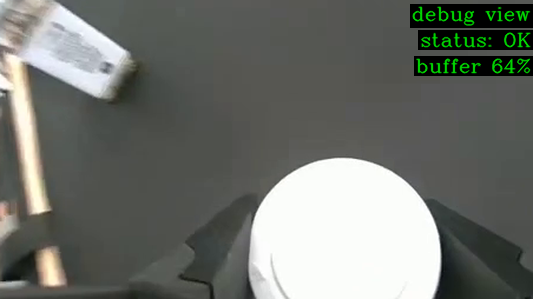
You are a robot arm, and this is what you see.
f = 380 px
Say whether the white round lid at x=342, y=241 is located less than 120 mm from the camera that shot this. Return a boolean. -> true
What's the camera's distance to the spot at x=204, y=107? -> around 272 mm
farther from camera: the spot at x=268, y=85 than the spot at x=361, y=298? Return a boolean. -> true
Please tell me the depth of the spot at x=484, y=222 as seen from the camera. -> around 180 mm
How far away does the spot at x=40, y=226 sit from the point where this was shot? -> around 296 mm
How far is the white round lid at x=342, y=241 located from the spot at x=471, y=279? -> around 28 mm
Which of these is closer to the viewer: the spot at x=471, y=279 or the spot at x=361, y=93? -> the spot at x=471, y=279
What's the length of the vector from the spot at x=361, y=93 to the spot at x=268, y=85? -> around 64 mm
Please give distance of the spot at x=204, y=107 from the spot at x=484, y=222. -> around 189 mm
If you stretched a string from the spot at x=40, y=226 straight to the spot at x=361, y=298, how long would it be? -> around 283 mm
